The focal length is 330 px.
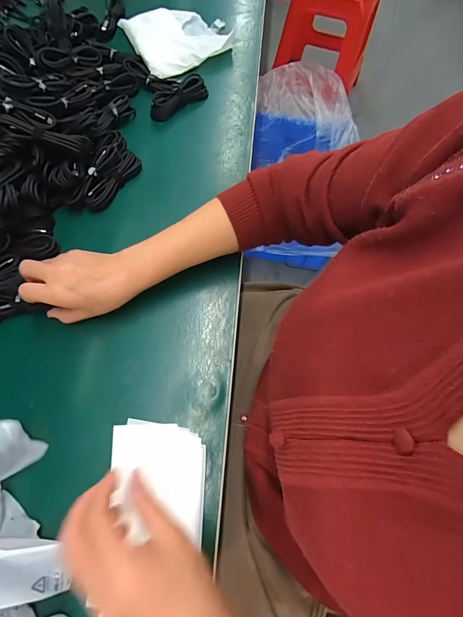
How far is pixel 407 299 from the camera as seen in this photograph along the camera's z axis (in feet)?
0.692

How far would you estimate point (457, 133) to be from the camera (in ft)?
0.707

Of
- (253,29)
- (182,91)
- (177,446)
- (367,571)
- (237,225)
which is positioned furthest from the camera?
(253,29)

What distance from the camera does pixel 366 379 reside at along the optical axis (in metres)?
0.224

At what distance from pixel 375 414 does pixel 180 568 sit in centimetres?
17.1

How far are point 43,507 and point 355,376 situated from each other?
1.052 feet

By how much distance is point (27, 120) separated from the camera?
1.319 ft

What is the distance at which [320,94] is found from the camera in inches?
54.05

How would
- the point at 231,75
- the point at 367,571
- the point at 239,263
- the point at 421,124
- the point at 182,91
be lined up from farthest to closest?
1. the point at 231,75
2. the point at 182,91
3. the point at 239,263
4. the point at 421,124
5. the point at 367,571

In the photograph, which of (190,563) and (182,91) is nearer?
(190,563)

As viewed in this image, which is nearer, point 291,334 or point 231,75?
point 291,334

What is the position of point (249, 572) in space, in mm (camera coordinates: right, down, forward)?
(16, 297, 400)

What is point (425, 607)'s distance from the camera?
17.9cm

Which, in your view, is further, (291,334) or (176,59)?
(176,59)

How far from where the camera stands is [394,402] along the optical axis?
209 millimetres

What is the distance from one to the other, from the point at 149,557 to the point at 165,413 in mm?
146

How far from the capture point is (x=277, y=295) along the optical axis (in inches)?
21.97

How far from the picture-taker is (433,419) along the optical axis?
0.190 metres

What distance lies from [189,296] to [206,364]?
0.291 ft

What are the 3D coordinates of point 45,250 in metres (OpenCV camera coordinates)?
(-0.251, -0.078, 0.414)

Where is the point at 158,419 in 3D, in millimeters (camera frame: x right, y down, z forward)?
(-82, 120, 364)

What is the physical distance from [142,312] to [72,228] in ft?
0.618

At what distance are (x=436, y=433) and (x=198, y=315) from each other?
0.275 m
